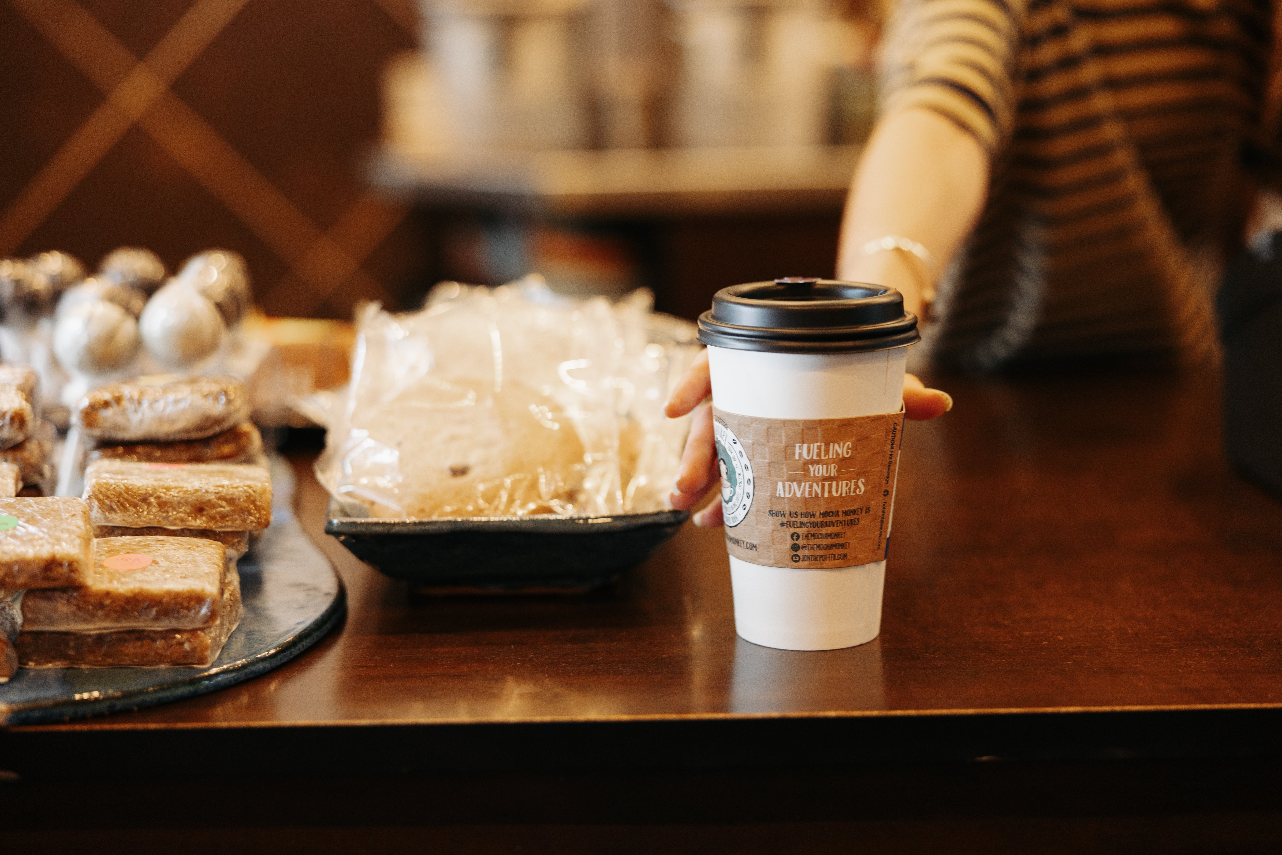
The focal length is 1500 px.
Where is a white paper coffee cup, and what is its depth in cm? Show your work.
Location: (805, 413)
Edges: (803, 649), (805, 282)
Span in pixels = √((805 − 803)² + (649 − 282)²) = 367 px
True span ≈ 15.6 cm
Depth = focal length × true span / span in pixels = 1500 × 15.6 / 367 = 63.8 cm
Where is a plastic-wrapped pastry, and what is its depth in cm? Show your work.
Location: (136, 641)
Edges: (21, 661), (239, 623)
Span in pixels = √((239 − 21)² + (661 − 623)²) = 221 px
True span ≈ 9.3 cm
Depth = focal length × true span / span in pixels = 1500 × 9.3 / 221 = 63.1 cm
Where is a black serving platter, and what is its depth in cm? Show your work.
Location: (507, 549)
Edges: (327, 533), (676, 531)
Span in pixels = √((676 − 327)² + (533 − 531)²) = 349 px
True span ≈ 16.3 cm
Depth = focal length × true span / span in pixels = 1500 × 16.3 / 349 = 70.1 cm
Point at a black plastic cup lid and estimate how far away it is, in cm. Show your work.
Location: (806, 318)
Edges: (699, 316), (914, 318)
Span in pixels = √((914 − 699)² + (318 − 316)²) = 215 px
True span ≈ 9.0 cm
Depth = focal length × true span / span in pixels = 1500 × 9.0 / 215 = 62.8 cm
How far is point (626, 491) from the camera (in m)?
0.762
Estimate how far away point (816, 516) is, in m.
0.638
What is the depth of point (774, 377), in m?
0.628
